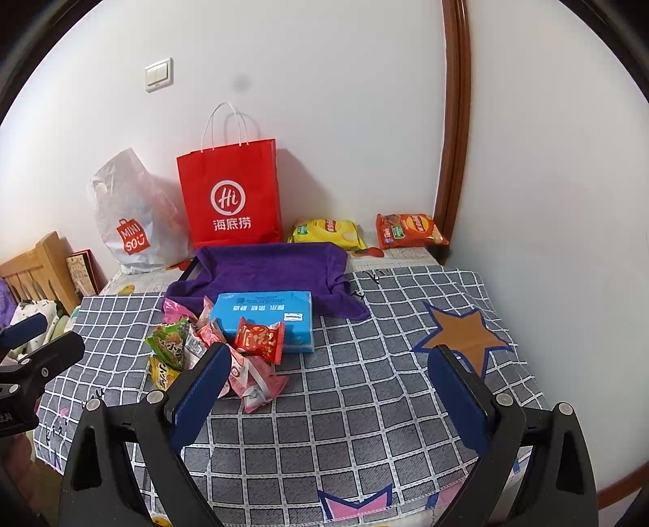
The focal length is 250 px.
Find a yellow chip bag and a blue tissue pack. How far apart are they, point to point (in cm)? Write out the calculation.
Yellow chip bag: pixel (341, 233), depth ≈ 62.4 cm
Blue tissue pack: pixel (289, 308), depth ≈ 35.7 cm
Gap in the image plane ≈ 17.7 cm
Depth gap = 62.4 - 35.7 = 26.7 cm
Straight-line distance = sqrt(gap in the image plane^2 + depth gap^2) = sqrt(17.7^2 + 26.7^2) = 32.0 cm
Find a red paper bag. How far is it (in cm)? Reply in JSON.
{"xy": [231, 191], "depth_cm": 51.0}
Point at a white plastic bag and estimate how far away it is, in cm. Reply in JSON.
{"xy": [140, 223], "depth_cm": 46.3}
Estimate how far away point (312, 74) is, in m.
0.46
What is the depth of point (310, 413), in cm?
27.1
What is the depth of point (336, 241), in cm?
60.6
